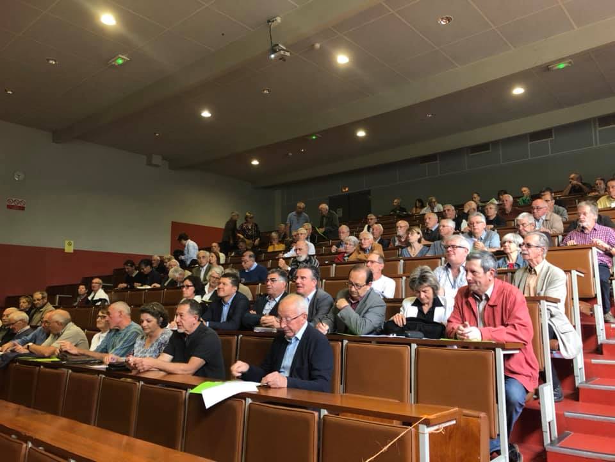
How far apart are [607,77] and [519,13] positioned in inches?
106

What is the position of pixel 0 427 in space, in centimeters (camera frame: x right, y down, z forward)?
(-98, 63, 159)

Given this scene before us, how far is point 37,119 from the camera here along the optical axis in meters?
8.64

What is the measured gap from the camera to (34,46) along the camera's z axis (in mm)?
6223

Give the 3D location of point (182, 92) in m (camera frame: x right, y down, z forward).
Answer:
(-1.74, -1.93, 6.89)

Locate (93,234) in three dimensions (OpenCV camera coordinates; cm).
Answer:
(-422, 7, 978)

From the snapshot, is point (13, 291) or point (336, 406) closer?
point (336, 406)

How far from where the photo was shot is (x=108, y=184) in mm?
10141

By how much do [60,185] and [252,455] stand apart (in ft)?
30.0

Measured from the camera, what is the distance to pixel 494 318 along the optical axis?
96.3 inches

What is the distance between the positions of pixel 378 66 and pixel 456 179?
473 centimetres

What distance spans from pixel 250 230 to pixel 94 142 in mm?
3776

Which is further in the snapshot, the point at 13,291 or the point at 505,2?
the point at 13,291

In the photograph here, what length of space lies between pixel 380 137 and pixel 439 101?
81.8 inches

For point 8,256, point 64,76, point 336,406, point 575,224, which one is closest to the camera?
point 336,406

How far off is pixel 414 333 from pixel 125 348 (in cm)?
199

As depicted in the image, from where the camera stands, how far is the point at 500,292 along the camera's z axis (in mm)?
2461

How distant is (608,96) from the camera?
8.00 meters

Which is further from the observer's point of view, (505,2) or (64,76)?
(64,76)

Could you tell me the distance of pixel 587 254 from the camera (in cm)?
342

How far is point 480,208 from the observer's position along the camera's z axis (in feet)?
26.2

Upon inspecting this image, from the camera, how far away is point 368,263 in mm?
3625

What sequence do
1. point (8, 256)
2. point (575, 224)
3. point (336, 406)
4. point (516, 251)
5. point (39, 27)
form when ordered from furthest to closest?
point (8, 256) > point (39, 27) > point (575, 224) > point (516, 251) > point (336, 406)
